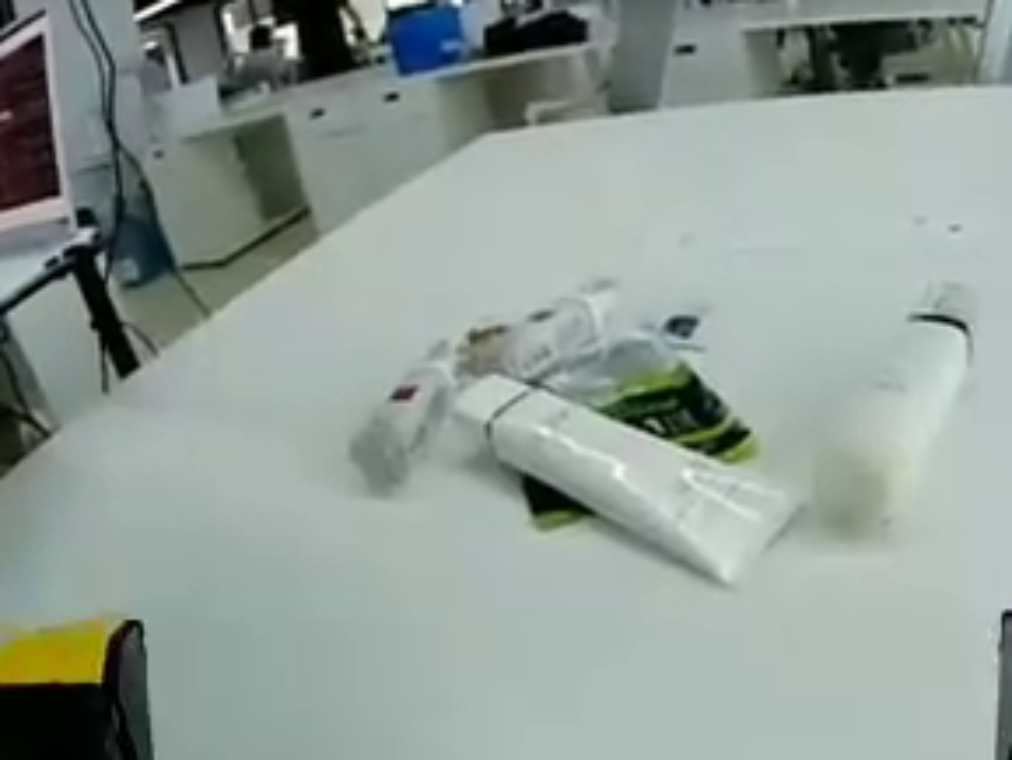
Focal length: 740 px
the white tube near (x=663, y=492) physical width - 4.2 centimeters
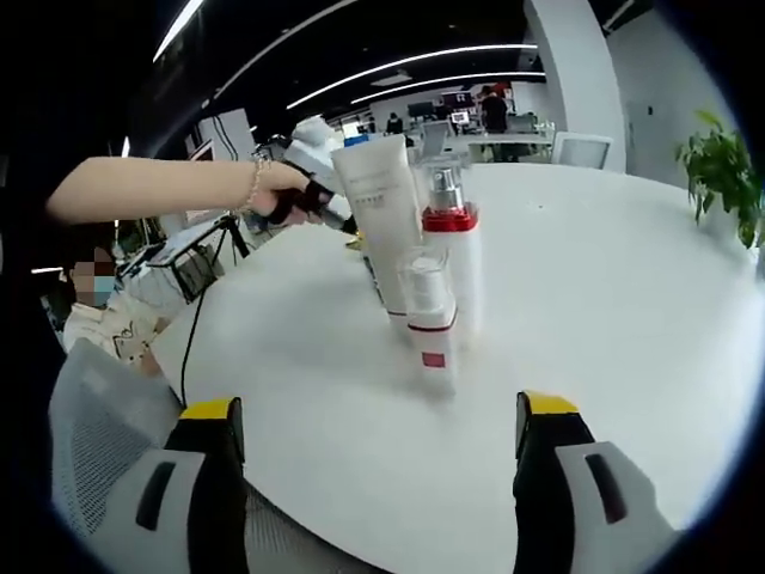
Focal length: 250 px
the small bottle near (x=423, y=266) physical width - 2.8 centimeters
